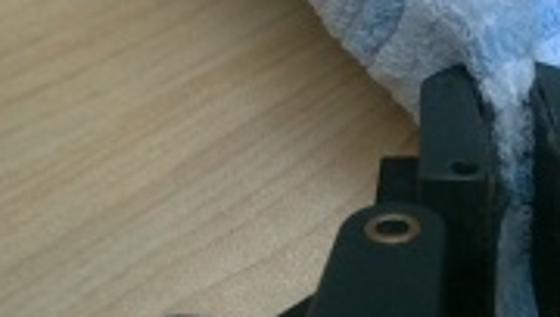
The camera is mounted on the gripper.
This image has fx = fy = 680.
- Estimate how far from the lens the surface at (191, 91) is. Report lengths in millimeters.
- Around 139 mm
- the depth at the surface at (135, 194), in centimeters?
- Around 13.0 cm
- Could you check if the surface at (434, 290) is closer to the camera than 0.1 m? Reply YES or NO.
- YES
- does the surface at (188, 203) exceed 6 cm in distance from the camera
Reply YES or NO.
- YES
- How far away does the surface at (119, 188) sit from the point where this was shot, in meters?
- Around 0.131 m
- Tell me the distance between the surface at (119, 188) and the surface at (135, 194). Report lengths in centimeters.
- Around 0.3 cm
